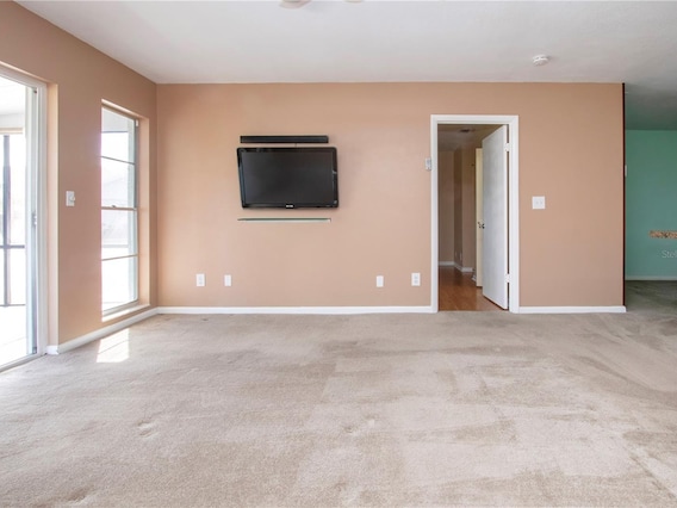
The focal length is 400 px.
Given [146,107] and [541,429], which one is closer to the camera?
[541,429]

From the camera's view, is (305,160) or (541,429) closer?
(541,429)

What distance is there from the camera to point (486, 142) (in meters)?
4.83

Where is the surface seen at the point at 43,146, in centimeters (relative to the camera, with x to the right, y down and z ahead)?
(-210, -77, 277)

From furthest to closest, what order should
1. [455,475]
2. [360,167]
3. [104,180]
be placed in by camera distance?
[360,167] → [104,180] → [455,475]

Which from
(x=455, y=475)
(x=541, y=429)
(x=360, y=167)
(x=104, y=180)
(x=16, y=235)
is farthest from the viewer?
(x=360, y=167)

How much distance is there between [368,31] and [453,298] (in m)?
3.20

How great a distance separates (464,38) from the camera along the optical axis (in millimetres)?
3136

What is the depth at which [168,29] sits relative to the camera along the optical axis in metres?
2.92

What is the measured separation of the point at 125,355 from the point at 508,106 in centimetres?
415

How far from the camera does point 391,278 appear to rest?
4161 millimetres

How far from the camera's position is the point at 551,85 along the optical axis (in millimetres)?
4166

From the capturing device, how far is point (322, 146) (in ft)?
13.4

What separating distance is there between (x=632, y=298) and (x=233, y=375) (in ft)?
16.1

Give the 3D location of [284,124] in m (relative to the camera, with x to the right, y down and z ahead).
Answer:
(-0.56, -1.33, 4.10)

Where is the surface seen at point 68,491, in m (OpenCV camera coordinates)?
(-0.90, 0.79, 1.30)

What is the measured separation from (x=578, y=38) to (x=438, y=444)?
322 centimetres

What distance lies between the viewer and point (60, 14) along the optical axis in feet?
8.70

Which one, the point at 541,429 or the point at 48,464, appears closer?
the point at 48,464

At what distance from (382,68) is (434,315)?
2413mm

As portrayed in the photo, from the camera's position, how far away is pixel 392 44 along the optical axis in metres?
3.22

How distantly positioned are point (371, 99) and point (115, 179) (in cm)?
260

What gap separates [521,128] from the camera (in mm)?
4170
